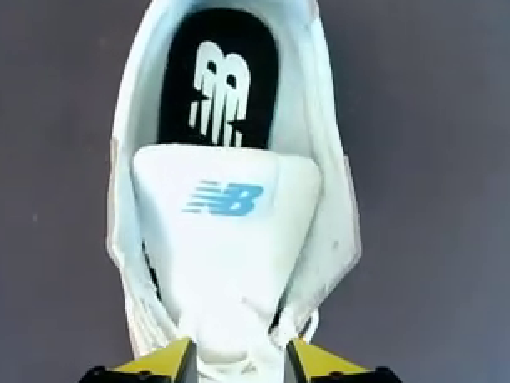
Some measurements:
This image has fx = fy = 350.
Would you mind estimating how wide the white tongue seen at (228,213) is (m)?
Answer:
0.059 metres
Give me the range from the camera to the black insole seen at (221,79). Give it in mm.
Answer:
169 millimetres
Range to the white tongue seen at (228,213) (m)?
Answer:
0.127 metres
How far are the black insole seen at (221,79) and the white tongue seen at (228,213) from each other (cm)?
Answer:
7.9 centimetres
